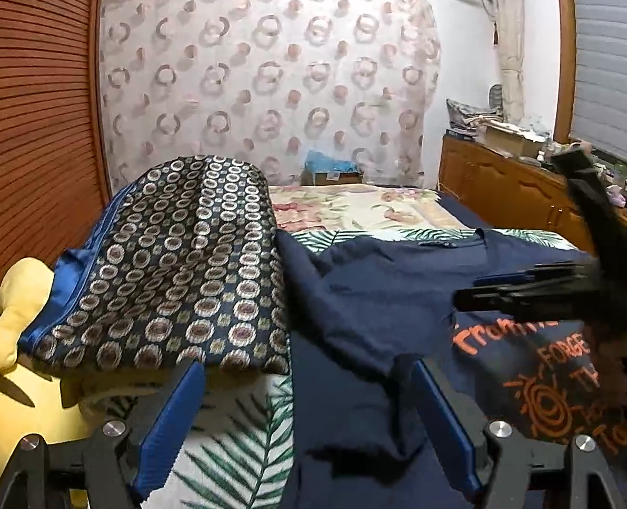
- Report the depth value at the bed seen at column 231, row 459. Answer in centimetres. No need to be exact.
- About 15cm.
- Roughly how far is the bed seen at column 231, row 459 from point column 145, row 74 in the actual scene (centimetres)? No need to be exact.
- The distance is about 210cm.
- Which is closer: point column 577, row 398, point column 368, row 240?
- Point column 577, row 398.
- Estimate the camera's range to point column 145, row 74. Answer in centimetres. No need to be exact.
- Looks like 156cm.
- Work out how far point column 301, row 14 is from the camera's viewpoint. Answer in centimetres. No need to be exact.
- Close to 161cm.
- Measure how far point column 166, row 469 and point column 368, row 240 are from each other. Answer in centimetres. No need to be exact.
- Straight line: 33cm.
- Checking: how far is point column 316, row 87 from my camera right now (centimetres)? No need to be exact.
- Depth: 186cm.
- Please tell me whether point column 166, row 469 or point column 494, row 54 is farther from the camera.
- The more distant is point column 494, row 54.
